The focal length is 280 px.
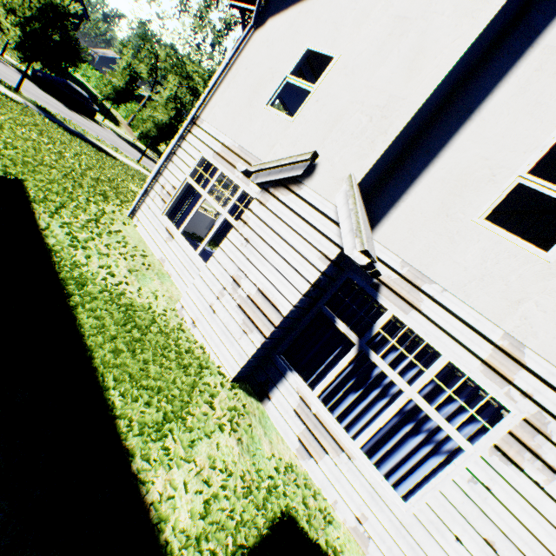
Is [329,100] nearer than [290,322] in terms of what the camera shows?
No

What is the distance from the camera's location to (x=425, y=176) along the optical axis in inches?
173

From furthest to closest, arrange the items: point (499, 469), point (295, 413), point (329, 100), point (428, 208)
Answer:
1. point (329, 100)
2. point (295, 413)
3. point (428, 208)
4. point (499, 469)

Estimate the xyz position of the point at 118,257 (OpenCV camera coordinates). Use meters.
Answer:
(-3.37, -0.43, 5.87)

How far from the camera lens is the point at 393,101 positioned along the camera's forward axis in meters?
4.24

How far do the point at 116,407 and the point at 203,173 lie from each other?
223 inches

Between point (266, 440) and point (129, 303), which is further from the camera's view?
point (129, 303)

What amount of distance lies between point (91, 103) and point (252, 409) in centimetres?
3311

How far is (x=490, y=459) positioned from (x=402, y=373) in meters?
1.36

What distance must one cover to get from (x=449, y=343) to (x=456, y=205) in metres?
2.01

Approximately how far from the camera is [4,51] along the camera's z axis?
22.4m

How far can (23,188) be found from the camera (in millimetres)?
5500

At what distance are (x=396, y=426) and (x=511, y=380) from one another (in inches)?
66.9

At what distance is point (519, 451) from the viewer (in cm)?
329

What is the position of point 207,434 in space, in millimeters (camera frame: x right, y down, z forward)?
(-864, 1914, 3393)

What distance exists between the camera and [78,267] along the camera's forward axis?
15.3 feet

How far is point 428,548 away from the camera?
3523 mm

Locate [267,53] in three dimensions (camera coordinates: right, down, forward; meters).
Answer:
(-0.26, -5.37, 6.65)

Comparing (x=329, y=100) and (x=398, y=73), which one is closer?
(x=398, y=73)

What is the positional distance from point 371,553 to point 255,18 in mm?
10824

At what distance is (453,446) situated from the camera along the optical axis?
3.80 m

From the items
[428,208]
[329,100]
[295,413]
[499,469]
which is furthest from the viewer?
[329,100]

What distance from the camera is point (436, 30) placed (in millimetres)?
4113
